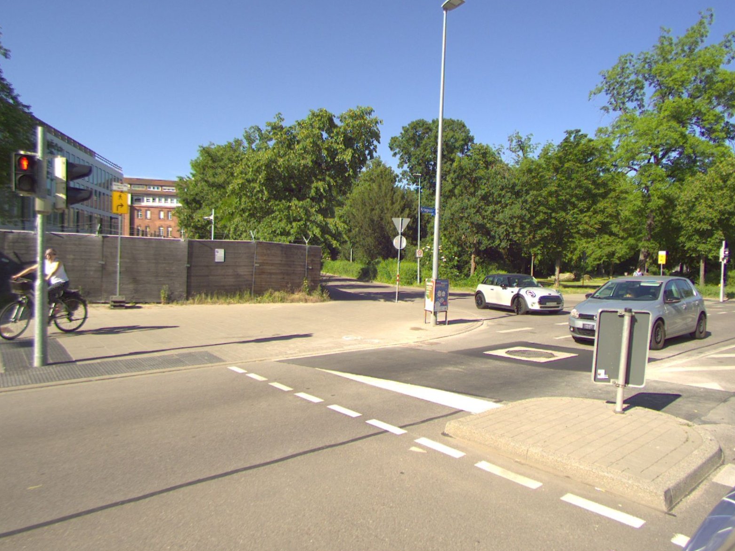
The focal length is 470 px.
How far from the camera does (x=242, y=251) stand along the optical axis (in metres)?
16.7

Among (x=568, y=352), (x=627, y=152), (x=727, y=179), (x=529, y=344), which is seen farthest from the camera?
(x=627, y=152)

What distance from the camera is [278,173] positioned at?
63.5ft

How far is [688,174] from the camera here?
3718cm

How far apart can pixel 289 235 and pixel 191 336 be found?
9.61m

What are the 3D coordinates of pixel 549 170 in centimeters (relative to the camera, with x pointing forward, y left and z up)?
(3498, -1361, 757)

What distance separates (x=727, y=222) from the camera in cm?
3267

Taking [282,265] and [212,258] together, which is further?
[282,265]

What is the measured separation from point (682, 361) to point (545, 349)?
2222mm

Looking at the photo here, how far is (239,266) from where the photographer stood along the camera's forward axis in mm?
16708

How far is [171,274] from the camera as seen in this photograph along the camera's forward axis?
15456 millimetres

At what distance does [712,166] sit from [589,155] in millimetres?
9314

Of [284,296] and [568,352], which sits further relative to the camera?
[284,296]

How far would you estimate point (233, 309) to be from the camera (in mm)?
14657

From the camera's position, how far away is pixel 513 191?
3407 cm

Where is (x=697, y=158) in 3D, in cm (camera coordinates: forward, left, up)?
(3991, -2801, 955)

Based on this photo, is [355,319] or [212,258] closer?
[355,319]

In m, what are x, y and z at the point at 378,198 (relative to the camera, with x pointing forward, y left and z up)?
(49.62, -1.13, 7.87)

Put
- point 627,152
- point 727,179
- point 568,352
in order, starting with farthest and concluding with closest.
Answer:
1. point 627,152
2. point 727,179
3. point 568,352

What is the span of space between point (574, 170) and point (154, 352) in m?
34.2

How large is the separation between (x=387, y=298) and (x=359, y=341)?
1210cm

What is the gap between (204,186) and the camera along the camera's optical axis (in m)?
37.5

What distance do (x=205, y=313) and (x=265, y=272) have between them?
4188 millimetres
